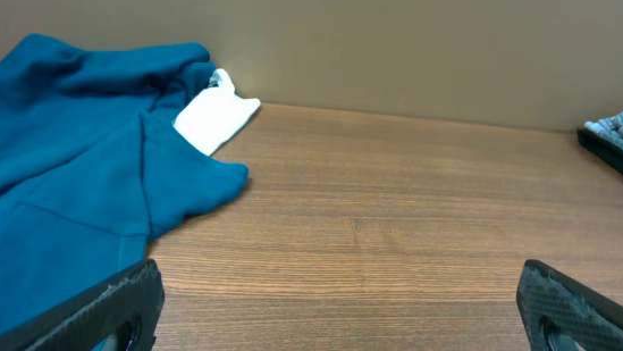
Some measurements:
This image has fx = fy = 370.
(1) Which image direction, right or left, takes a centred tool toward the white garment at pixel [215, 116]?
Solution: Left
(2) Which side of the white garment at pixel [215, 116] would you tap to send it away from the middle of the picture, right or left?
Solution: Right
